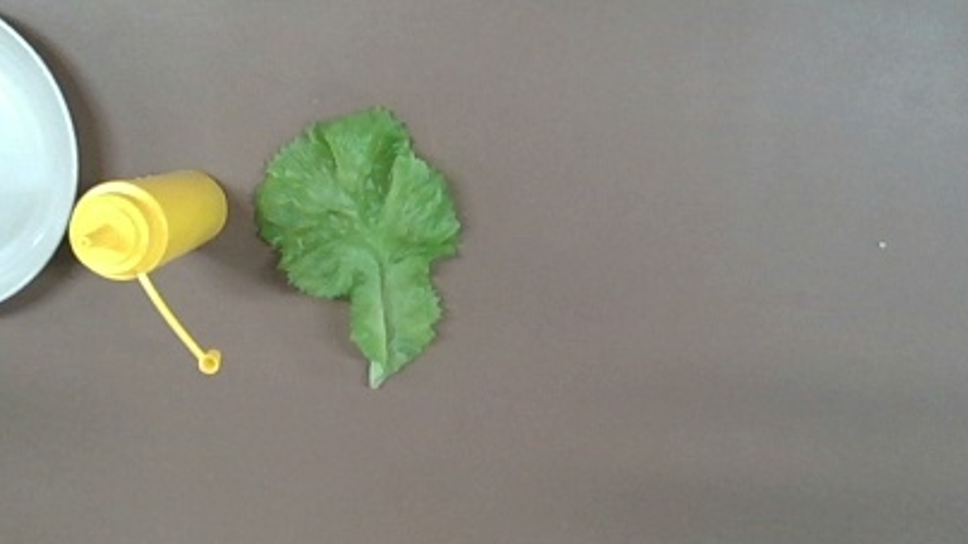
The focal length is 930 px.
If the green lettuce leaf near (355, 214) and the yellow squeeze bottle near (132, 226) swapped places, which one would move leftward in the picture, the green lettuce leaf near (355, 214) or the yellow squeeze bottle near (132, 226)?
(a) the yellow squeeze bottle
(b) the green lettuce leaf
b
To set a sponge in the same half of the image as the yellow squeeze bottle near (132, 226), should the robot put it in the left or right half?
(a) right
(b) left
b
